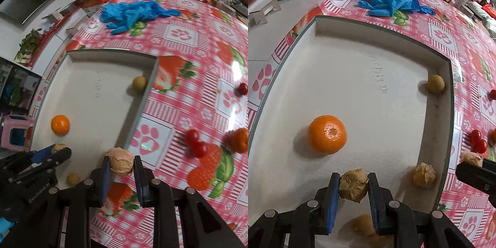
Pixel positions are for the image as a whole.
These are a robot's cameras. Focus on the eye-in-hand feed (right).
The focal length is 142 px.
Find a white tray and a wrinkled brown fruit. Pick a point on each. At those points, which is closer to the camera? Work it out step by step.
White tray: at (438, 131), depth ~ 16.6 cm
Wrinkled brown fruit: at (353, 187), depth ~ 10.4 cm
Comparison: 10.4 < 16.6
Closer: wrinkled brown fruit
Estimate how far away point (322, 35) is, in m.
0.170
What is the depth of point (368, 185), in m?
0.108
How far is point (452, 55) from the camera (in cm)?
19.8
